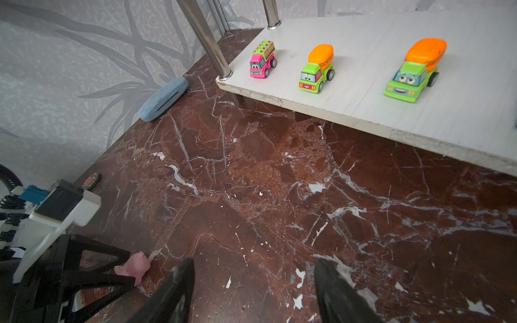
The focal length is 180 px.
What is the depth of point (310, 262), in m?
0.203
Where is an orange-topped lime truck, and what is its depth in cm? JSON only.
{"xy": [417, 74], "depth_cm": 16.7}
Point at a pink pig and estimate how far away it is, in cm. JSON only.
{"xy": [137, 265], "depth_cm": 25.9}
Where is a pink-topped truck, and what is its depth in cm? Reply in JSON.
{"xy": [262, 61], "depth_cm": 28.7}
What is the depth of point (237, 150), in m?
0.333
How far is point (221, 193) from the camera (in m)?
0.296
